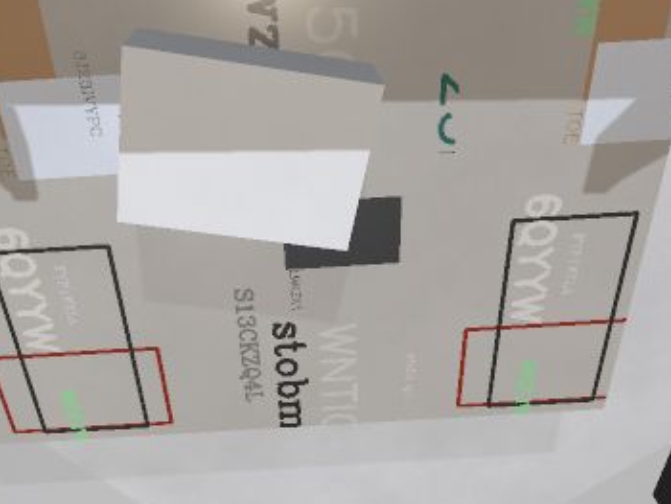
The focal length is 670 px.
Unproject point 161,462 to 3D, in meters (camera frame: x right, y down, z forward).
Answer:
(-0.059, 0.071, 0.219)

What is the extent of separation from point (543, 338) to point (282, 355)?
68 mm

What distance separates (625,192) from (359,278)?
6.4 cm

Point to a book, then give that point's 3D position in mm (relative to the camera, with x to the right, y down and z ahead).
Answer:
[215, 332], at (-31, 21, 169)

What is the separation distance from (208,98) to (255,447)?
13.3 cm

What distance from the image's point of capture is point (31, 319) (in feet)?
0.534

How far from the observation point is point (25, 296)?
16.0 centimetres

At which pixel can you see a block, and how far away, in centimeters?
(242, 138), 12.8 centimeters

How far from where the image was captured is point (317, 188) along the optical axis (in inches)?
5.30

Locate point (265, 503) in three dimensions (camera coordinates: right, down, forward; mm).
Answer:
(-25, 89, 232)

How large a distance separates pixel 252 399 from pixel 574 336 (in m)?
0.087

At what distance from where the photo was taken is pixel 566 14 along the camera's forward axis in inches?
5.56

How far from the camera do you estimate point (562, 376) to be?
0.186m

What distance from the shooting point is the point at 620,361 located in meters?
0.214

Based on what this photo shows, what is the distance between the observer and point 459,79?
0.145m

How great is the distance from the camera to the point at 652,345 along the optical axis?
0.212m
